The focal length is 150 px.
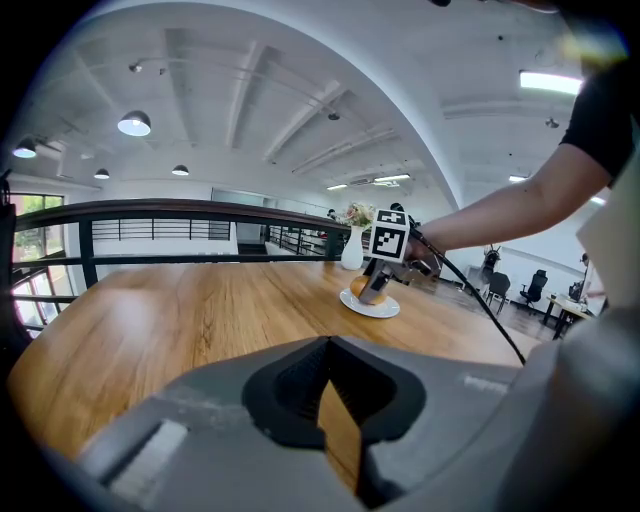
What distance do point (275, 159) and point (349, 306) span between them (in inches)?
250.33

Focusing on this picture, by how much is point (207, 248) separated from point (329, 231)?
198.43 inches

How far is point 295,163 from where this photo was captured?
5.245 metres

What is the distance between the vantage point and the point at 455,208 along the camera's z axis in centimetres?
299.6

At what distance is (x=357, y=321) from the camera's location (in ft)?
0.944

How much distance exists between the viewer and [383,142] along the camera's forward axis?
10.106ft

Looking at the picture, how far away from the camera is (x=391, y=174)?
425.8cm

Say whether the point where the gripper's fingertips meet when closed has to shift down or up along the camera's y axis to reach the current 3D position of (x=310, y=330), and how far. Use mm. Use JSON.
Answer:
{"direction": "down", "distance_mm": 73}

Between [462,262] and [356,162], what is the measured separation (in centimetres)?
453.0

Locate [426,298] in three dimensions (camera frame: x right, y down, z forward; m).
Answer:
(0.362, 0.142, 0.451)

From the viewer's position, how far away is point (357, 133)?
10.110ft

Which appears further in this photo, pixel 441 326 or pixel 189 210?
pixel 189 210

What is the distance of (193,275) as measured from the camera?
0.360m

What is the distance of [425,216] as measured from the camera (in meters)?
4.375

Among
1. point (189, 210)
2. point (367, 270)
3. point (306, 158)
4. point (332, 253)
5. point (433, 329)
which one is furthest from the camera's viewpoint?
point (306, 158)

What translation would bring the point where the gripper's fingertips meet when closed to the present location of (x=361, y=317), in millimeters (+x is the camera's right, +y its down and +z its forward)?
(77, 75, 194)

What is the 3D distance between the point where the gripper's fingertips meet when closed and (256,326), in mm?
179

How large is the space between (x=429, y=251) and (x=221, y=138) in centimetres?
614.0

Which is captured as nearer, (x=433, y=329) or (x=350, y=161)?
(x=433, y=329)

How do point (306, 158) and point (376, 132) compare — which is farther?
point (306, 158)

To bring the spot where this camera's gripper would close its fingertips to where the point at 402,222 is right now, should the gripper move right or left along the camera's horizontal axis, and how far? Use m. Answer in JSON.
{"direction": "right", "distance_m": 0.139}

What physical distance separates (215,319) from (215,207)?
49.8 cm

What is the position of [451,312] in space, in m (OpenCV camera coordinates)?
(0.387, 0.164, 0.353)

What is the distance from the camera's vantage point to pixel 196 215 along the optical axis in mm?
486

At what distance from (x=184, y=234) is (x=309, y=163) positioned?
5080mm

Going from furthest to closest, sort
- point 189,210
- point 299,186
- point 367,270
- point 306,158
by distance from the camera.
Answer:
1. point 299,186
2. point 306,158
3. point 189,210
4. point 367,270

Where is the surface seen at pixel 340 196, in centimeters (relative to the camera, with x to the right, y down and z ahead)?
(72.4, -235.0, 553.4)
